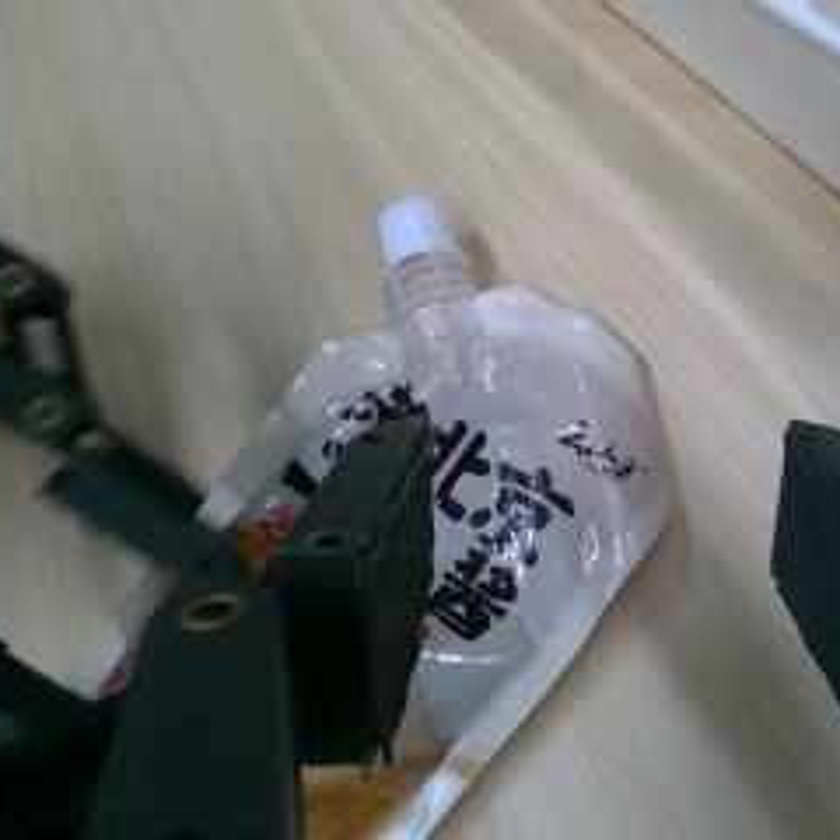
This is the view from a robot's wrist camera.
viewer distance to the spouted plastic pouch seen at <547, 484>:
15 cm
